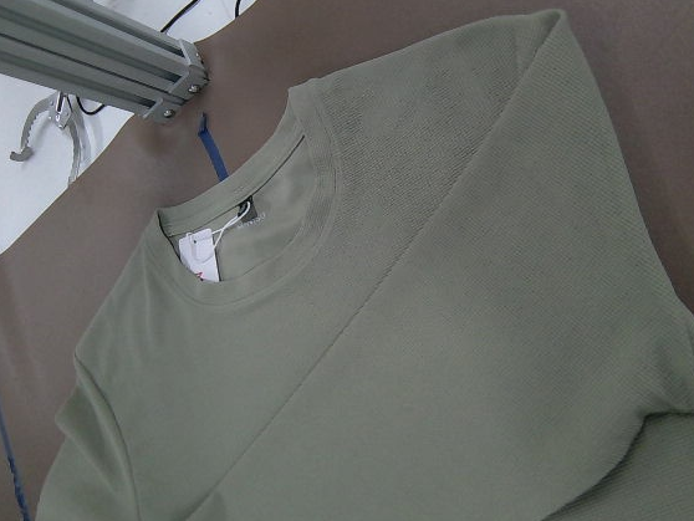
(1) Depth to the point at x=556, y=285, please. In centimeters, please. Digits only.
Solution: 32.3
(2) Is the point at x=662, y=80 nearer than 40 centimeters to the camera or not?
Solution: Yes.
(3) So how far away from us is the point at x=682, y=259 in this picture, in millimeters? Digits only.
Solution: 294
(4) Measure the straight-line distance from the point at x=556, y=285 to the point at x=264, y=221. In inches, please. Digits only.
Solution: 8.7
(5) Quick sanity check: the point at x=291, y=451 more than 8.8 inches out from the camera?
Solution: Yes.
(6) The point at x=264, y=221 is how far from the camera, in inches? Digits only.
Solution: 17.3
